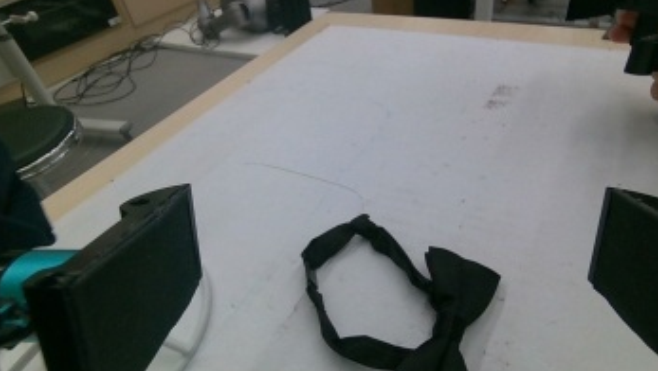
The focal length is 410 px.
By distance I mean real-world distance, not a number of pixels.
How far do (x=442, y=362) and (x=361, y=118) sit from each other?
0.264 meters

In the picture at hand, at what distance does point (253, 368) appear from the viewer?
0.768ft

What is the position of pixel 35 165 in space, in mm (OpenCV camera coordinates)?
(-641, -44, 932)

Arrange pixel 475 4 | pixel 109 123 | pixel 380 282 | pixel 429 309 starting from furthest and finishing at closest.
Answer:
pixel 475 4 > pixel 109 123 > pixel 380 282 > pixel 429 309

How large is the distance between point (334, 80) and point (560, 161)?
264 millimetres

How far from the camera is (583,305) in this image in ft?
0.749

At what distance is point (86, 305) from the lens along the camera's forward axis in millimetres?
57

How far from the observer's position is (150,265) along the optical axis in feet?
0.238

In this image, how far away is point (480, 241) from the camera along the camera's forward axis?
27.5 centimetres

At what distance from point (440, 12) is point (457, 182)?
199.6 centimetres

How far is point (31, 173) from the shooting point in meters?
0.932

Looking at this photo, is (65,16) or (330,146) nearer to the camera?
(330,146)

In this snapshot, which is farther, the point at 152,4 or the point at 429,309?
the point at 152,4

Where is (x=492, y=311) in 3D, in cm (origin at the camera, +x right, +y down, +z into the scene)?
(9.5, 7.4, 23.5)

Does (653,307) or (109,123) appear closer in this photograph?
(653,307)

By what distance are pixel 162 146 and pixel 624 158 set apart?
42.1 cm

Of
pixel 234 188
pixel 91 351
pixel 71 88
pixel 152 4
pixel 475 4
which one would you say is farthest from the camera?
pixel 152 4

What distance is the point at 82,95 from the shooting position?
2.166m

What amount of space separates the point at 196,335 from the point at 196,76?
208.9cm

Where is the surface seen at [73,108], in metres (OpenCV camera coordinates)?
(-1.244, -0.375, 2.064)

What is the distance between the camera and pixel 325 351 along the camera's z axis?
0.234m

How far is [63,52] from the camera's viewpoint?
233.1 centimetres

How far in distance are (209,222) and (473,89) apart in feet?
0.964
